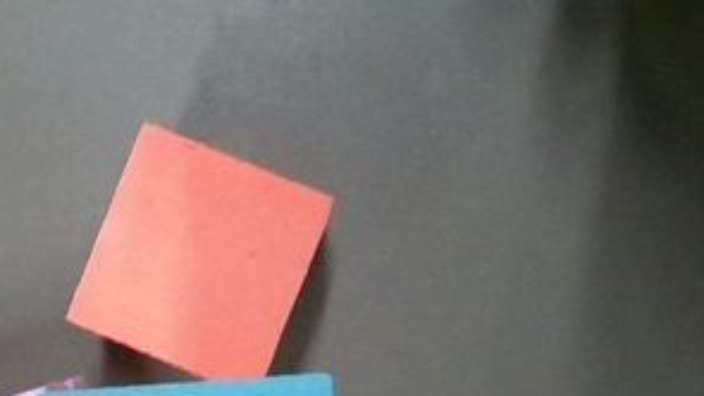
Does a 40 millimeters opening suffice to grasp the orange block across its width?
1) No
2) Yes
1) No
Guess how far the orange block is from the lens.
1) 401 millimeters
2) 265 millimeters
2) 265 millimeters
